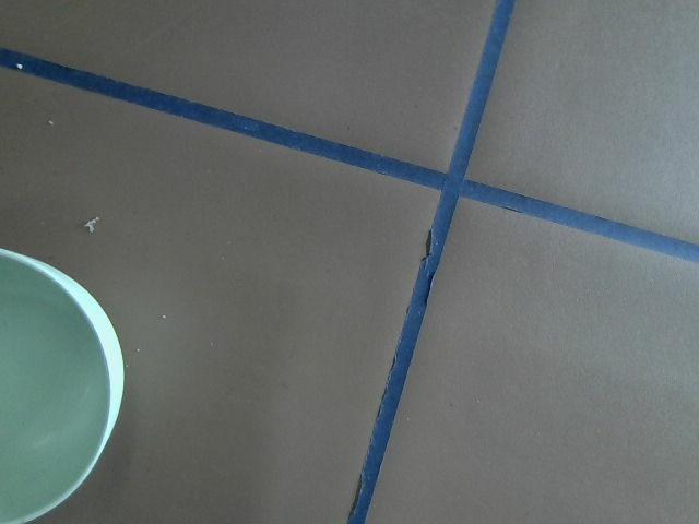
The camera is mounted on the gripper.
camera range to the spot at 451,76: 284 mm
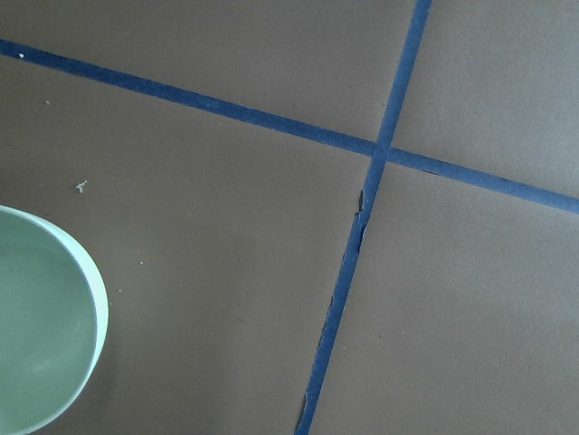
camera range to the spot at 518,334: 295 mm
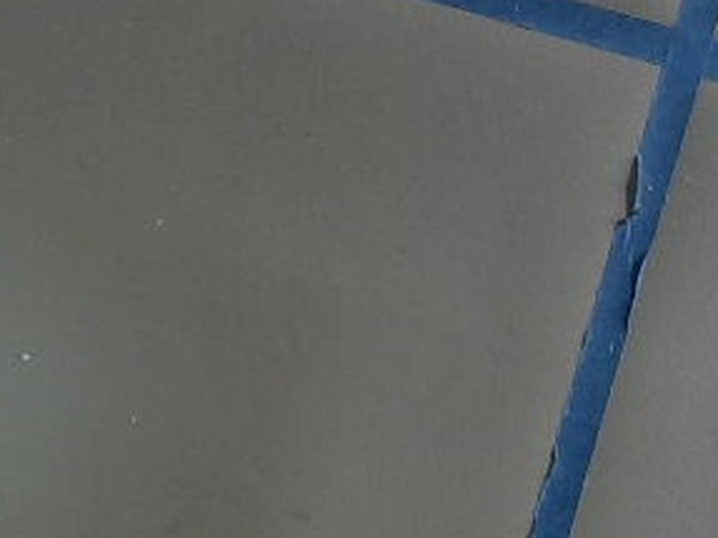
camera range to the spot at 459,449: 293 mm
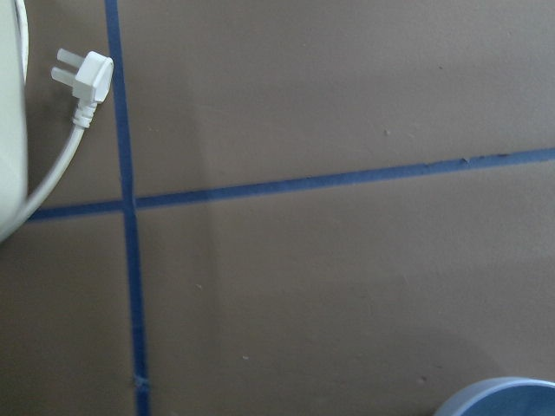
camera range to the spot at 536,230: 319 mm
